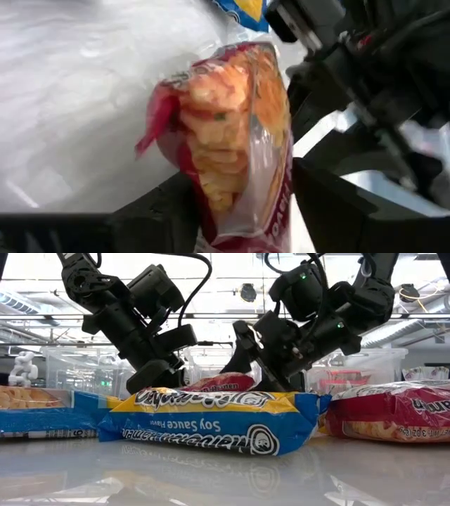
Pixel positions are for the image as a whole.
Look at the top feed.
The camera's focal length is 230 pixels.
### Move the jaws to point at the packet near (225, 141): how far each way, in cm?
1.1 left and 2.6 up

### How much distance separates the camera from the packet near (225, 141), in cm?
7.2

